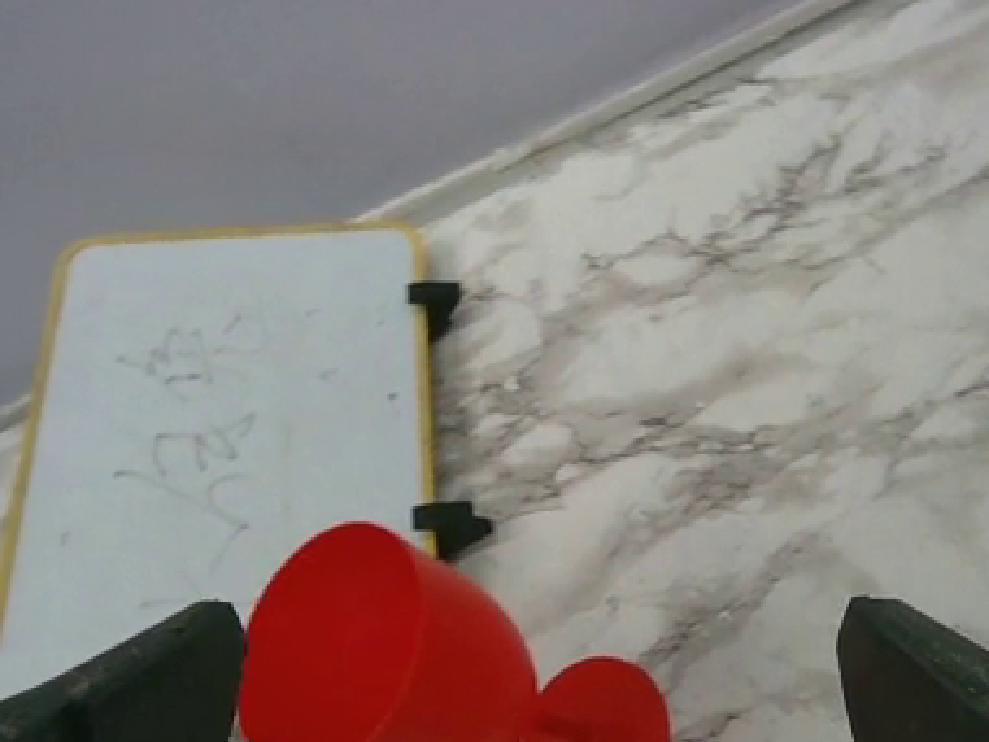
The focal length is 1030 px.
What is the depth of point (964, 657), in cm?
11.5
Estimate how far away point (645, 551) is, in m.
0.478
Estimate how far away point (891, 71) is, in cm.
51.0
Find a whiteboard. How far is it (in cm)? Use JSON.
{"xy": [232, 398], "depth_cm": 55.1}
